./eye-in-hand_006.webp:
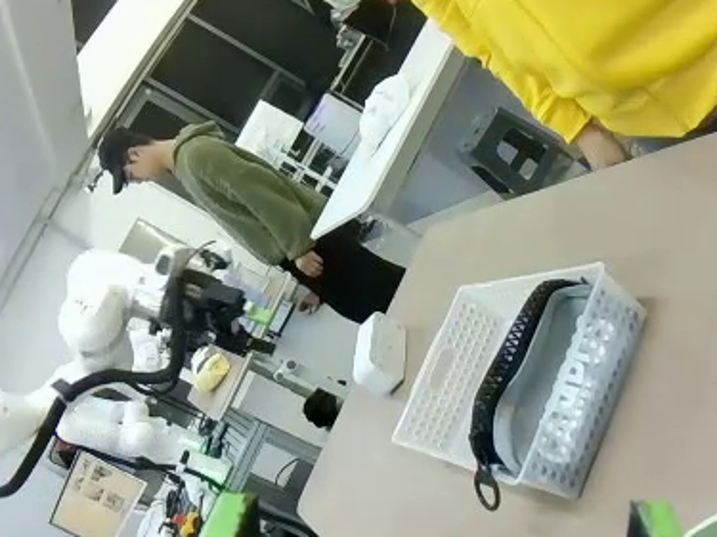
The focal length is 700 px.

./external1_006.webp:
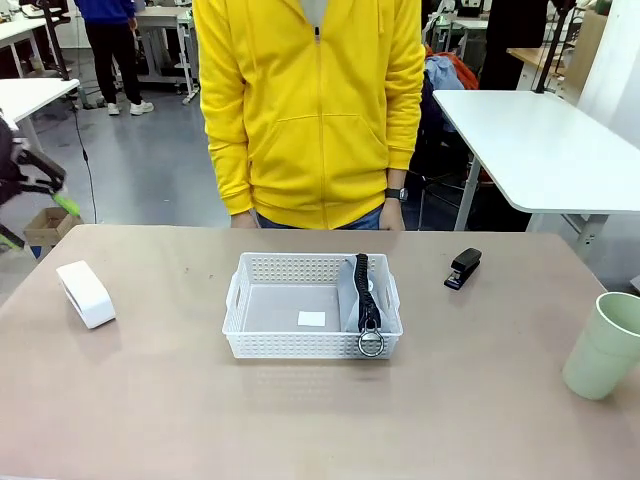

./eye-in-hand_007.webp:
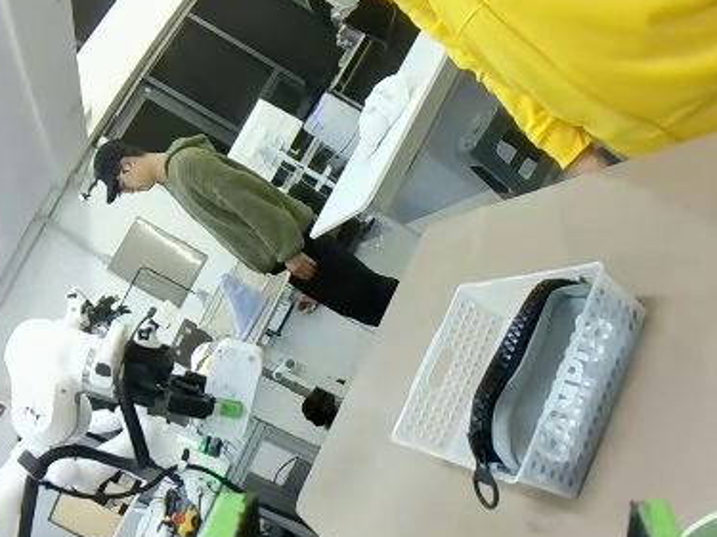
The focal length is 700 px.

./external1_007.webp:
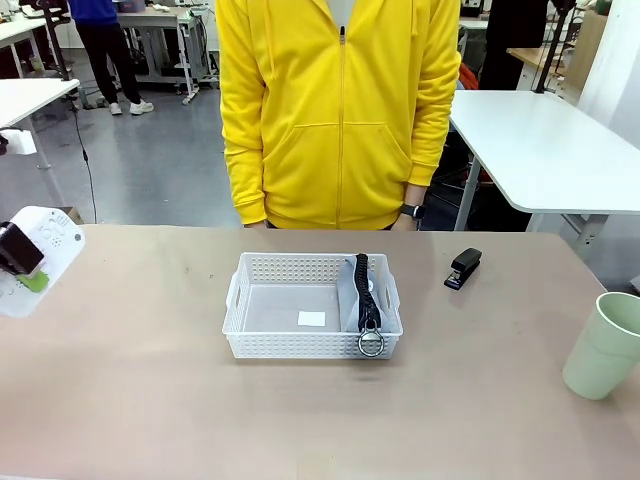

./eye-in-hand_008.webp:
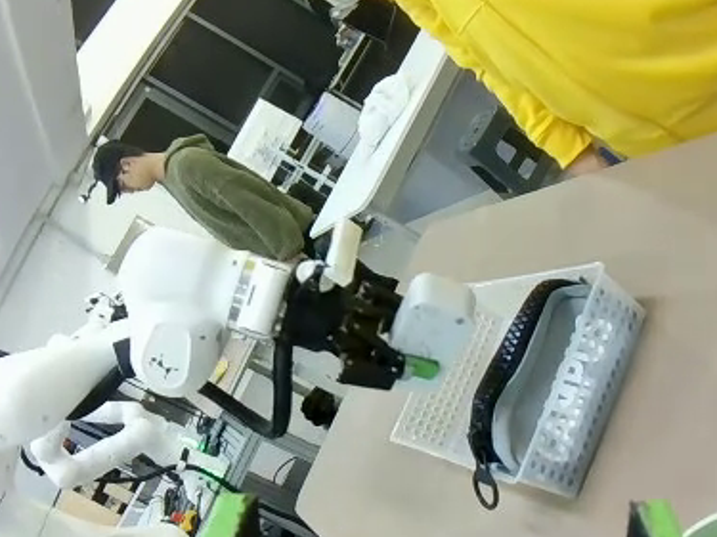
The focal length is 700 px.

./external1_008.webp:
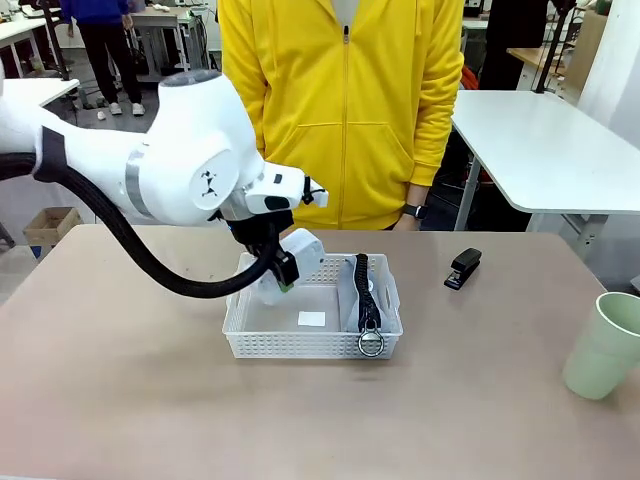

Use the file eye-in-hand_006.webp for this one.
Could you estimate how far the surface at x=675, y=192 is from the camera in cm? 71.8 centimeters
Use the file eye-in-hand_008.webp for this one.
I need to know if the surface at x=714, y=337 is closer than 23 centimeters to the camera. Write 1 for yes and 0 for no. 0
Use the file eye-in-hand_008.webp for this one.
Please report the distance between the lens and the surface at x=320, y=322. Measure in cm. 65.7 centimeters
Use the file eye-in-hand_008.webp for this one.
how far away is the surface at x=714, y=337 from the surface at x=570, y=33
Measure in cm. 35.3 centimeters
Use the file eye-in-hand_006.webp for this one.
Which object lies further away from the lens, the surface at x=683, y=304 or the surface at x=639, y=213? the surface at x=639, y=213
